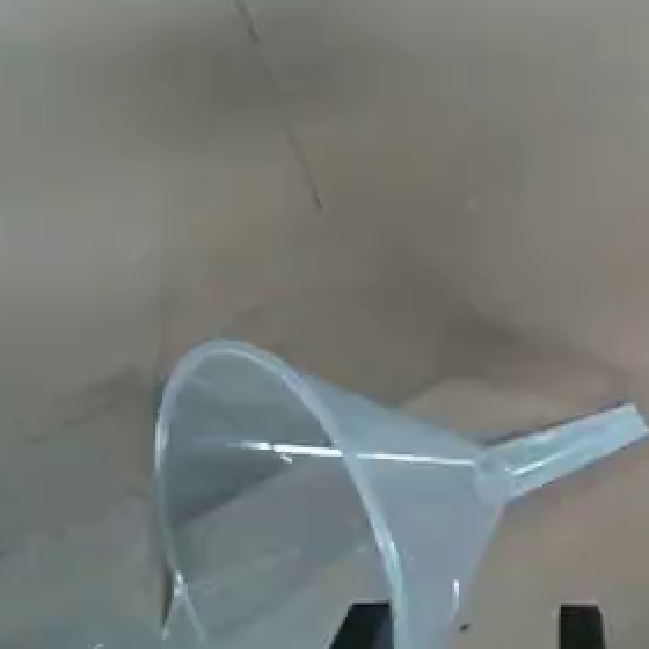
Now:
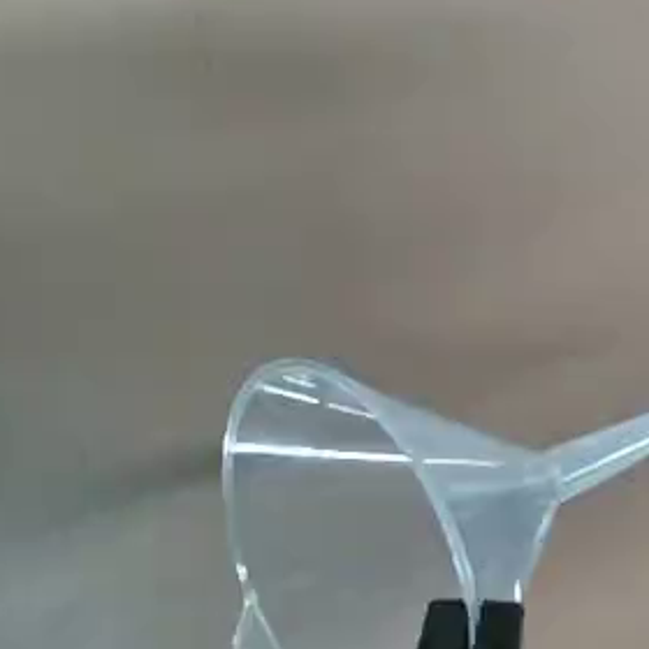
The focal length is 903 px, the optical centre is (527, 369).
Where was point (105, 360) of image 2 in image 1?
[250, 570]
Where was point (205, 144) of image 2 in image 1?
[331, 298]
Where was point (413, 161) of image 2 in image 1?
[577, 263]
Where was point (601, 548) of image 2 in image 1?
out of view
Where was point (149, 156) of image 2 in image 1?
[267, 326]
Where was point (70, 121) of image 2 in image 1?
[169, 307]
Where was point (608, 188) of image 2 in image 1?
out of view
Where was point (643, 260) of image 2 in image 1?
out of view
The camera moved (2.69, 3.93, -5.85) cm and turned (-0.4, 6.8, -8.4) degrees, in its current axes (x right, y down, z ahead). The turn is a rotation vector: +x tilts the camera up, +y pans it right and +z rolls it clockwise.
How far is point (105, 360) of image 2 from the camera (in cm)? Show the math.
Same point in image 1: (250, 570)
Lens distortion: small
Corrected for the turn = (250, 570) rotated by (0.4, -6.8, 8.4) degrees = (101, 520)
Shift in y = 520 − 360 = 160 px
Pixels from centre = 520 − 369 = 151 px
Depth = (focal length × move down − pixels from centre × move ahead) ÷ shift = (903 × 3.93 − 151 × (-5.85)) ÷ 160 = (3548.79 − (-883.35)) ÷ 160 = 4432.14 ÷ 160 = 27.7 cm
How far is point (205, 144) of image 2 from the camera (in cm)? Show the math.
Same point in image 1: (331, 298)
Lens distortion: small
Corrected for the turn = (331, 298) rotated by (0.4, -6.8, 8.4) degrees = (229, 252)
Shift in y = 252 − 144 = 108 px
Pixels from centre = 252 − 369 = -117 px
Depth = (focal length × move down − pixels from centre × move ahead) ÷ shift = (903 × 3.93 − (-117) × (-5.85)) ÷ 108 = (3548.79 − 684.45) ÷ 108 = 2864.34 ÷ 108 = 26.5 cm
